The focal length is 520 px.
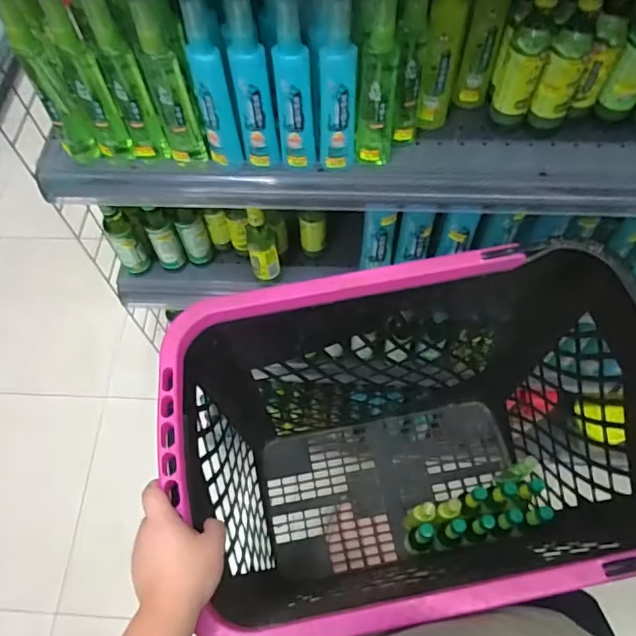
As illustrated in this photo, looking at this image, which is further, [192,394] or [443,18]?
[192,394]

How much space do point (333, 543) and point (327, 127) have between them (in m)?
0.685

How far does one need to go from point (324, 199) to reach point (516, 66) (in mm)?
239

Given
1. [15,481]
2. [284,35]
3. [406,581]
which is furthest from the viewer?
[15,481]

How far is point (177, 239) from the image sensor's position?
765 mm

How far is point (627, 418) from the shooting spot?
24.81 inches

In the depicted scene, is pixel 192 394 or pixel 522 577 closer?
pixel 522 577

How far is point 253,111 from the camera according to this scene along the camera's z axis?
0.522m

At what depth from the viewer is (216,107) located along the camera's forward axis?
525mm

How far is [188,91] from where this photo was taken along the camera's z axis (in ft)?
1.762

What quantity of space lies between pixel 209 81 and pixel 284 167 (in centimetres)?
11.8

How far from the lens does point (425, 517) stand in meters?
0.748

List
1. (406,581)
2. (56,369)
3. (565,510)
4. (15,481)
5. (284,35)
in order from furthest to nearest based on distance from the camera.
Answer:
(56,369), (15,481), (565,510), (406,581), (284,35)

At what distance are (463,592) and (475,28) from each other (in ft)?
1.824

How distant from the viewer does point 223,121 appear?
538 mm

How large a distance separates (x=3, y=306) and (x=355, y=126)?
1.776 meters

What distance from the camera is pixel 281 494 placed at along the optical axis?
92.1 cm

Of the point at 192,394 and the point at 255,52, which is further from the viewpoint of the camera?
the point at 192,394

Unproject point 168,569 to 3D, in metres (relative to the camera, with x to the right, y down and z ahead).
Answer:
(-0.131, 0.220, 0.436)

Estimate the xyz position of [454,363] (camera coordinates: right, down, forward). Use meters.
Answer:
(0.227, 0.077, 0.859)

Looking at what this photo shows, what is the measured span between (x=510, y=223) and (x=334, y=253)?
0.850 feet

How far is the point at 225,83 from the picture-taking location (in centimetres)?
51.1

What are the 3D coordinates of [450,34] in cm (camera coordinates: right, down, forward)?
(12.6, -26.8, 51.6)
